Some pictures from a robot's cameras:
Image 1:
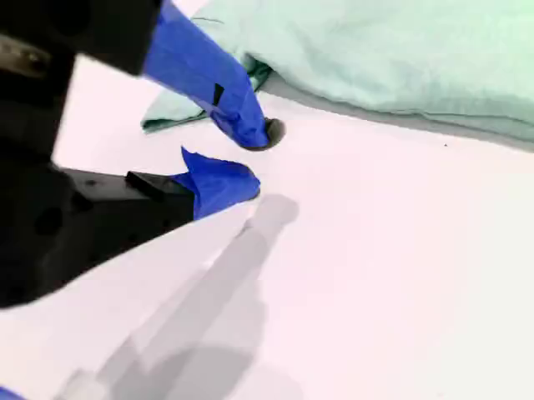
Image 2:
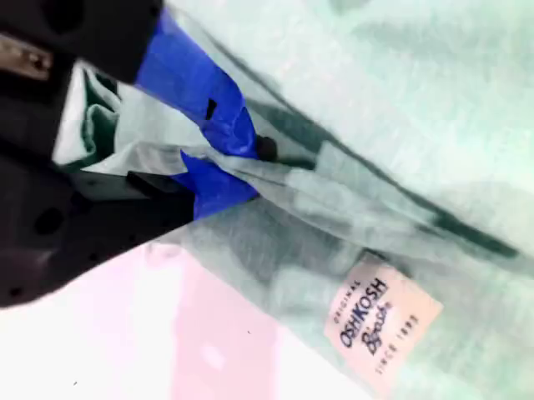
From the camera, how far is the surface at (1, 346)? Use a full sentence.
From the lens, the surface at (1, 346) is about 0.235 m away.

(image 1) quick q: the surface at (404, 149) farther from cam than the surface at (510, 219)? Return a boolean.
True

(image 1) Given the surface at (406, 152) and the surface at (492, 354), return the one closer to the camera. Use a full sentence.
The nearer to the camera, of the surface at (406, 152) and the surface at (492, 354), is the surface at (492, 354).

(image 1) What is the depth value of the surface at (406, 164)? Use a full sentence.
The scene depth at the surface at (406, 164) is 0.148 m.

